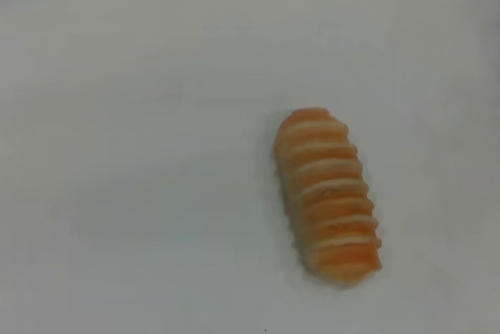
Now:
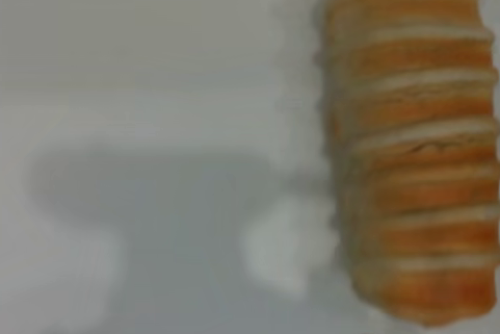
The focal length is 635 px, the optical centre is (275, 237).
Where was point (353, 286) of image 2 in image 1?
[308, 273]
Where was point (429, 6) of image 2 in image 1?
[319, 134]
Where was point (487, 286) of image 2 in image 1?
[370, 252]
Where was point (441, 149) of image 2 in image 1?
[334, 191]
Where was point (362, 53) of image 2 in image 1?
[291, 158]
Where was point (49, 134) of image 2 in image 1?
[146, 219]
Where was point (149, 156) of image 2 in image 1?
[195, 224]
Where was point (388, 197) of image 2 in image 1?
[313, 217]
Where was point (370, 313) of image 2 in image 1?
[322, 290]
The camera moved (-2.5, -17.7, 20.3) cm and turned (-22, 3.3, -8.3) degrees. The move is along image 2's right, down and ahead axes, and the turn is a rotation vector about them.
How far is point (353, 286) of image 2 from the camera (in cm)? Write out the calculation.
Same point in image 1: (308, 273)
Lens distortion: small
Without the rotation = (308, 273) rotated by (22, -3.3, 8.3) degrees = (284, 24)
Parallax in y = 24 - 286 = -262 px
Pixels from centre = 24 - 237 = -213 px
Depth = (focal length × move down - pixels from centre × move ahead) / parallax = (635 × (-17.7) - (-213) × 20.3) / (-262) = (-11239.5 - (-4323.9)) / (-262) = -6915.6 / (-262) = 26.4 cm
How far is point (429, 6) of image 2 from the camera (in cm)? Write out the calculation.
Same point in image 1: (319, 134)
Lens distortion: small
Without the rotation = (319, 134) rotated by (22, -3.3, 8.3) degrees = (322, -140)
Parallax in y = -140 - 6 = -146 px
Pixels from centre = -140 - 237 = -377 px
Depth = (focal length × move down - pixels from centre × move ahead) / parallax = (635 × (-17.7) - (-377) × 20.3) / (-146) = (-11239.5 - (-7653.1)) / (-146) = -3586.4 / (-146) = 24.6 cm
